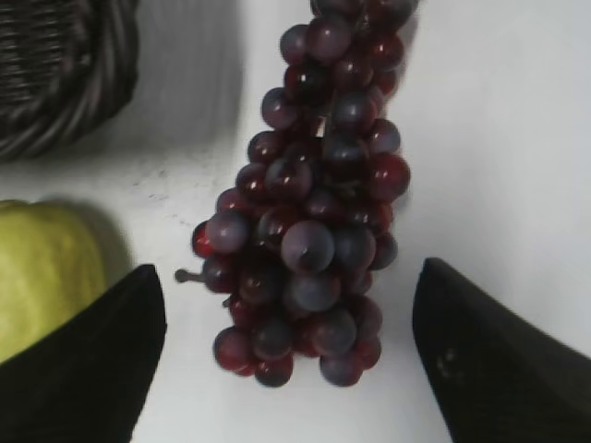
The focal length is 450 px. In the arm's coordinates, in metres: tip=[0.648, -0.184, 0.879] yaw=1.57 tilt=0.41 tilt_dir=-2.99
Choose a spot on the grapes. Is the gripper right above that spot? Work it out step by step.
Grapes: at (314, 212)
Where the gripper would land: (297, 278)
Error right in the image ≈ 0.006 m
Error up in the image ≈ 0.022 m
Image right, in the arm's axes = (cos(yaw), sin(yaw)) = (cos(1.57), sin(1.57)) = (0.001, 1.000)
Image up, in the arm's axes = (-sin(yaw), cos(yaw)) = (-1.000, 0.001)
Move = error right · image right + error up · image up = 0.006 · (0.001, 1.000) + 0.022 · (-1.000, 0.001) = (-0.022, 0.006) m
Goal = tip + move = (0.648, -0.184) + (-0.022, 0.006) = (0.626, -0.178) m
Distance to move = √((-0.022)² + 0.006²) = 0.023 m
Lined up (within 0.02 m)? 0.023 ≥ 0.02, so no
